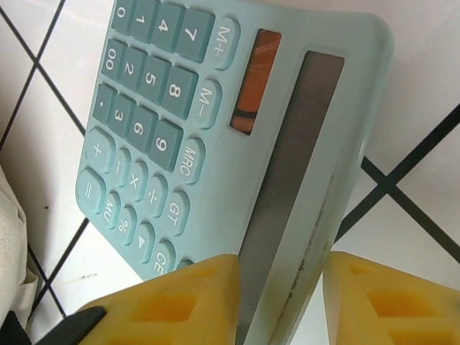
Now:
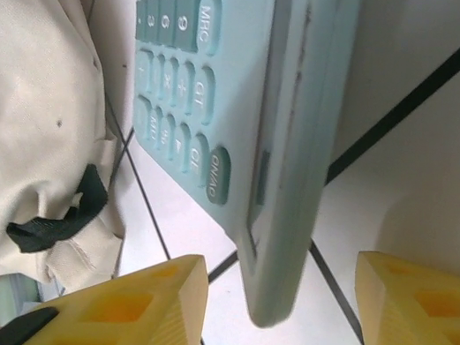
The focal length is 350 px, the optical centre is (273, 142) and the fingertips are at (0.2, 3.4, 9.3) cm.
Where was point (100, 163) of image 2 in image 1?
[19, 308]
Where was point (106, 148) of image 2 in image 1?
[26, 291]
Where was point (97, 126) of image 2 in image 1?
[19, 275]
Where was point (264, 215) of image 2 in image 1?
out of view
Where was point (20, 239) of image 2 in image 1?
out of view
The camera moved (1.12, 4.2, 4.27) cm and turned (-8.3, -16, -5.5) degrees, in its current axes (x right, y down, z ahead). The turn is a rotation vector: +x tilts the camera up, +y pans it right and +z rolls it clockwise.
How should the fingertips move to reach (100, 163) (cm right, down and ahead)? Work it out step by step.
Match in image 1: (19, 308)
Lens distortion: small
Corrected for the turn = (19, 308) rotated by (8.3, 16, 5.5) degrees = (144, 215)
Disparity in y = 215 - 163 = 52 px
Pixels from centre = 215 - 142 = 73 px
Depth = (focal length * move down - pixels from centre * move ahead) / disparity = (350 * 4.2 - 73 * 4.27) / 52 = (1470 - 311.71) / 52 = 1158.29 / 52 = 22.3 cm
Right of the camera = (x - centre x) * depth / focal length = (100 - 273) * 22.3 / 350 = -11.0 cm
Down from the camera = (y - centre y) * depth / focal length = (163 - 142) * 22.3 / 350 = 1.3 cm
From the fingertips = (right, down, depth) - fingertips = (-11.0, 1.3, 22.3) - (0.2, 3.4, 9.3) = (-11.2, -2.1, 13.0) cm
Between the fingers? no
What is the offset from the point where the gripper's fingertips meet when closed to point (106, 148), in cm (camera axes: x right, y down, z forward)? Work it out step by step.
Match in image 1: (26, 291)
Lens distortion: small
Corrected for the turn = (26, 291) rotated by (8.3, 16, 5.5) degrees = (149, 203)
Disparity in y = 203 - 148 = 55 px
Pixels from centre = 203 - 142 = 61 px
Depth = (focal length * move down - pixels from centre * move ahead) / disparity = (350 * 4.2 - 61 * 4.27) / 55 = (1470 - 260.47) / 55 = 1209.53 / 55 = 22.0 cm
Right of the camera = (x - centre x) * depth / focal length = (106 - 273) * 22.0 / 350 = -10.5 cm
Down from the camera = (y - centre y) * depth / focal length = (148 - 142) * 22.0 / 350 = 0.4 cm
From the fingertips = (right, down, depth) - fingertips = (-10.5, 0.4, 22.0) - (0.2, 3.4, 9.3) = (-10.7, -3.0, 12.7) cm
Between the fingers? no
